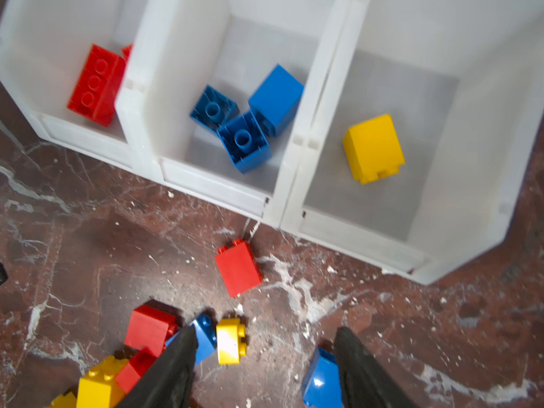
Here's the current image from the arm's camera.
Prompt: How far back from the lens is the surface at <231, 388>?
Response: approximately 21.8 centimetres

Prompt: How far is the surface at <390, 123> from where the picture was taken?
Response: approximately 18.2 centimetres

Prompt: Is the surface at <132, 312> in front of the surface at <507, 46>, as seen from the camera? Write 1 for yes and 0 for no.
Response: 0

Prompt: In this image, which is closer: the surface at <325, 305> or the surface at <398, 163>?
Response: the surface at <398, 163>

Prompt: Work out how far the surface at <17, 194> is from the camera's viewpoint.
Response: approximately 24.4 centimetres

